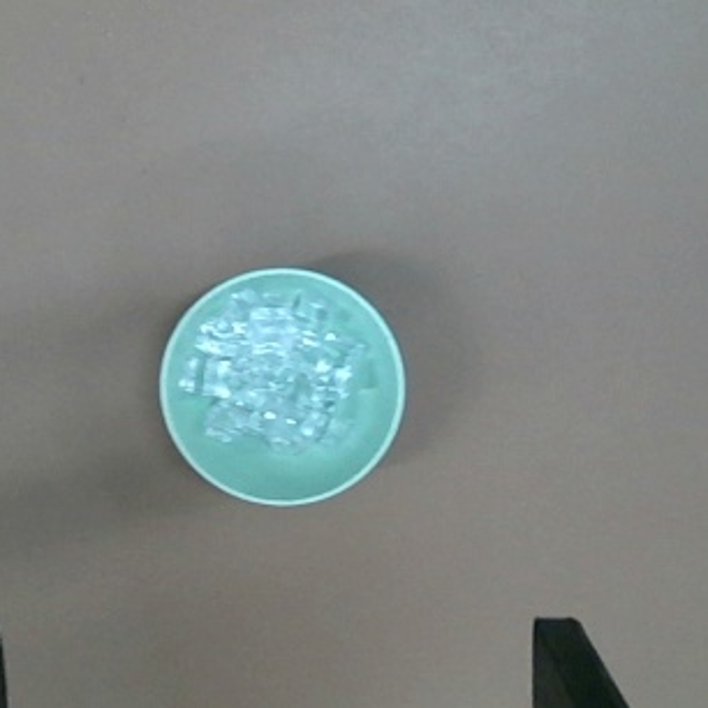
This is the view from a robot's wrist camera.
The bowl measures fourteen centimetres across.
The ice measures ten centimetres across.
